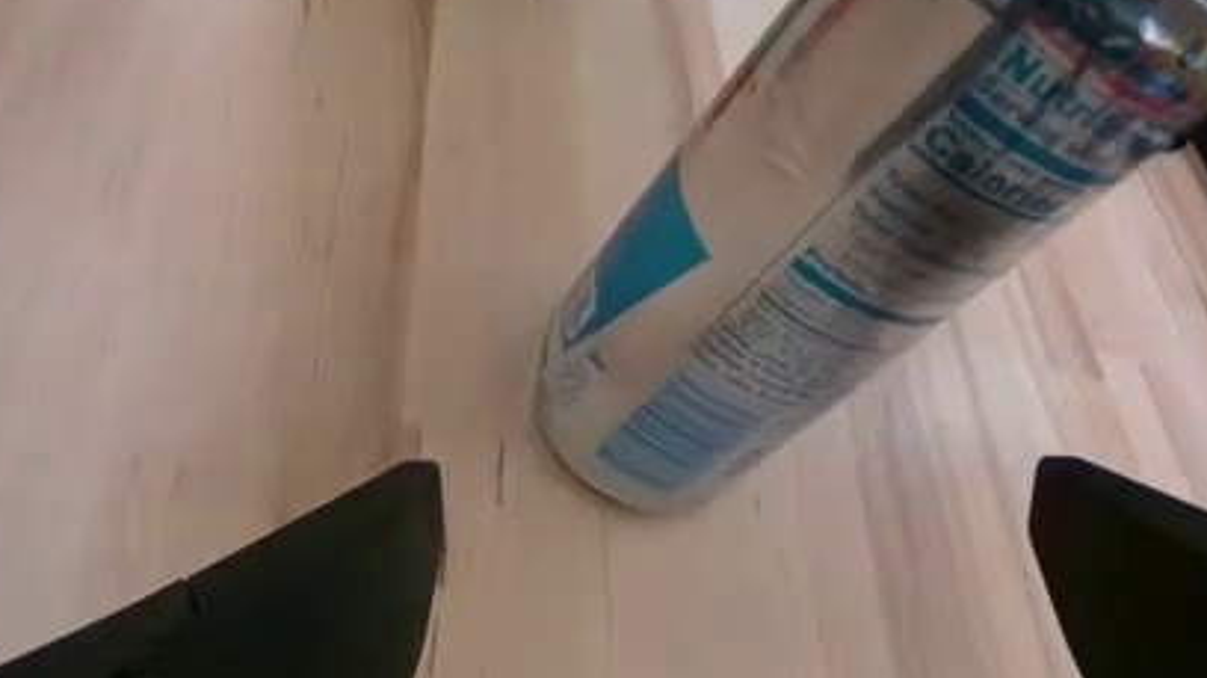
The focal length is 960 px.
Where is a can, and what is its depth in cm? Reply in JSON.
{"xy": [1010, 39], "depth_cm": 11.2}
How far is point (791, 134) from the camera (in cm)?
13.5
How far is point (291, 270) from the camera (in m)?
0.19
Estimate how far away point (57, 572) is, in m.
0.14
